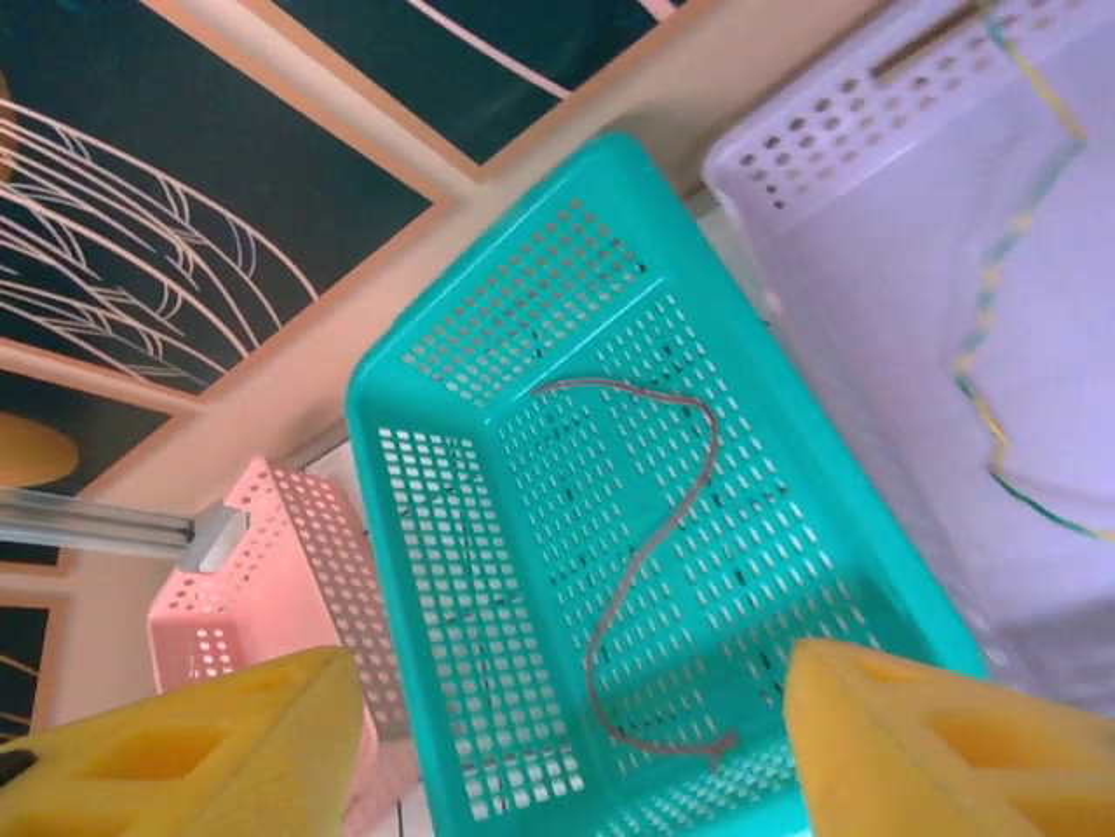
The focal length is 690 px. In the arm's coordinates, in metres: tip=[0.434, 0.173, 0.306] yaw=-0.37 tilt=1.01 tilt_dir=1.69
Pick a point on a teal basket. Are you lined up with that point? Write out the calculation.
Teal basket: pixel (513, 501)
Going straight down, the gripper lands at: (959, 690)
Gap right in the image ~ -0.261 m
Gap up in the image ~ 0.135 m
Image right, in the arm's axes = (cos(yaw), sin(yaw)) = (cos(-0.37), sin(-0.37)) = (0.932, -0.362)
Image up, in the arm's axes = (-sin(yaw), cos(yaw)) = (0.362, 0.932)
Move = gap right * image right + gap up * image up = -0.261 * (0.932, -0.362) + 0.135 * (0.362, 0.932) = (-0.194, 0.220) m
Goal = tip + move = (0.434, 0.173) + (-0.194, 0.220) = (0.240, 0.393) m
Length of the move = sqrt((-0.194)**2 + 0.220**2) = 0.293 m
Lined up (within 0.02 m)? 0.293 >= 0.02, so no
